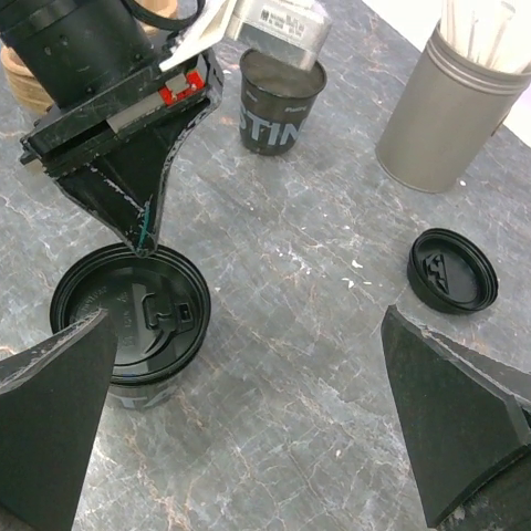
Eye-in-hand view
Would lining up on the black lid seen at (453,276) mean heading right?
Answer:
Yes.
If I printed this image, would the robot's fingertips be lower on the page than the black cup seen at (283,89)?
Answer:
Yes.
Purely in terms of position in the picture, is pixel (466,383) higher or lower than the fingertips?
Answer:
Lower.
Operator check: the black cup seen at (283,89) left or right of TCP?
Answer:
Right.
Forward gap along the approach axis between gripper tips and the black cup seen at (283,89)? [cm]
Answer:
~37.3 centimeters.
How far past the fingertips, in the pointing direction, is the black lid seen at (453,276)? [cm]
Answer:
~21.1 centimeters.
